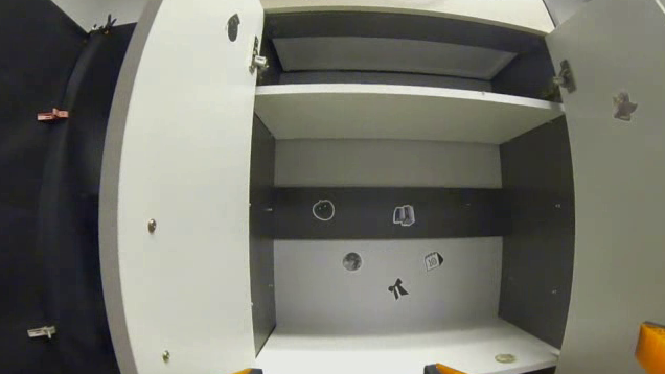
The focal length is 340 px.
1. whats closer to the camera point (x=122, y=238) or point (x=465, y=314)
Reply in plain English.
I'd say point (x=122, y=238).
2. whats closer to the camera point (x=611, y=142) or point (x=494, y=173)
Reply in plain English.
I'd say point (x=611, y=142).
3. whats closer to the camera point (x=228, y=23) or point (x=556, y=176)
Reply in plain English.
I'd say point (x=228, y=23).
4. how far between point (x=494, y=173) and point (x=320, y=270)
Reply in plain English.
That's roughly 45.4 cm.
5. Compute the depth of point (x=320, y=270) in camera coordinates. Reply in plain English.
Maybe 67.3 cm.
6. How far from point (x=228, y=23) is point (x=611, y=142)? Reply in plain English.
Roughly 48.7 cm in a straight line.
